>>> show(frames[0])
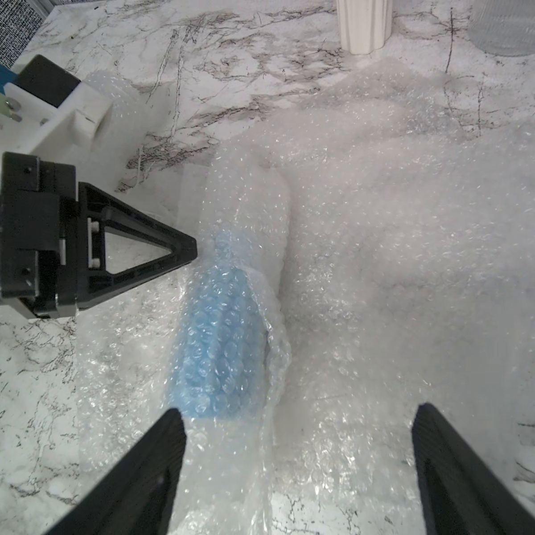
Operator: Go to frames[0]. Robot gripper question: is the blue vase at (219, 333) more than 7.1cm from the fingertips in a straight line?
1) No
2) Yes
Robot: 2
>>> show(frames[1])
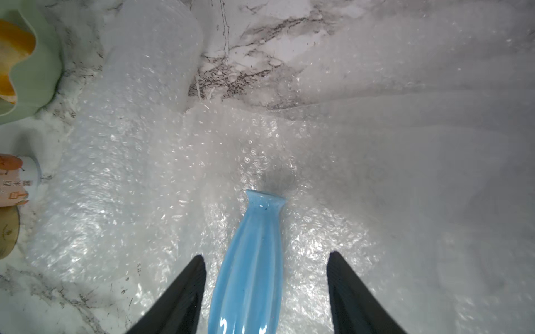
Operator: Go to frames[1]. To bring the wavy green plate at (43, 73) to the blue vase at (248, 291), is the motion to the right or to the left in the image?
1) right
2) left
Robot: 1
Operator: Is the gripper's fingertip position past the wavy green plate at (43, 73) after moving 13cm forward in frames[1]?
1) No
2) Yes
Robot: 1
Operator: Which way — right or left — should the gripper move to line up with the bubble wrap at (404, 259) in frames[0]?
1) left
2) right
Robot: 2
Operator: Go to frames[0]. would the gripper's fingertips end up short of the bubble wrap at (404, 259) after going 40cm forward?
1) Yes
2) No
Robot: 2
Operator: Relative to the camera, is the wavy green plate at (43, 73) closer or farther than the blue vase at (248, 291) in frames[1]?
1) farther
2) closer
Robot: 1
